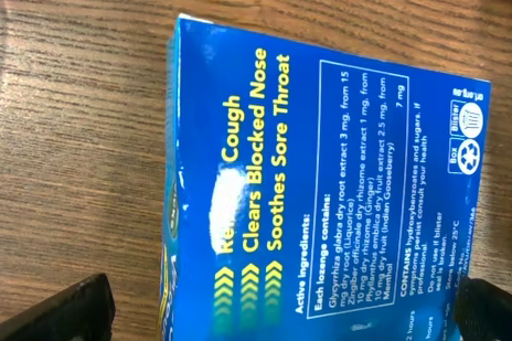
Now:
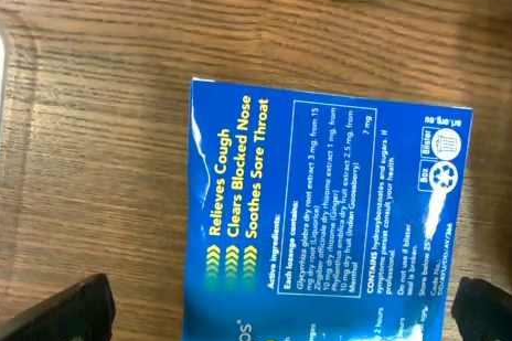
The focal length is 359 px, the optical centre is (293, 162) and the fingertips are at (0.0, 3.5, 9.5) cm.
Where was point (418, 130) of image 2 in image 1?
[447, 104]
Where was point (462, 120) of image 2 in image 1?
[484, 94]
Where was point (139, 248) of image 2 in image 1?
[122, 238]
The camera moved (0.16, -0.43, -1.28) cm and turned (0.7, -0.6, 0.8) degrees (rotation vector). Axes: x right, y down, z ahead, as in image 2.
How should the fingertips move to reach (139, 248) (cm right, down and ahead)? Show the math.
In image 1: (122, 238)
Lens distortion: small
Without the rotation = (122, 238) rotated by (-0.7, 0.6, -0.8) degrees = (127, 245)
Shift in x = 127 - 139 = -12 px
Pixels from centre = 127 - 293 = -166 px
Depth = (focal length * move right - pixels from centre * move ahead) / shift = (359 * 0.16 - (-166) * (-1.28)) / (-12) = (57.44 - 212.48) / (-12) = -155.04 / (-12) = 12.9 cm
Right of the camera = (x - centre x) * depth / focal length = (139 - 293) * 12.9 / 359 = -5.5 cm
Down from the camera = (y - centre y) * depth / focal length = (248 - 162) * 12.9 / 359 = 3.1 cm
Offset = (right, down, depth) - fingertips = (-5.5, 3.1, 12.9) - (0.0, 3.5, 9.5) = (-5.5, -0.4, 3.4) cm
Between the fingers? no
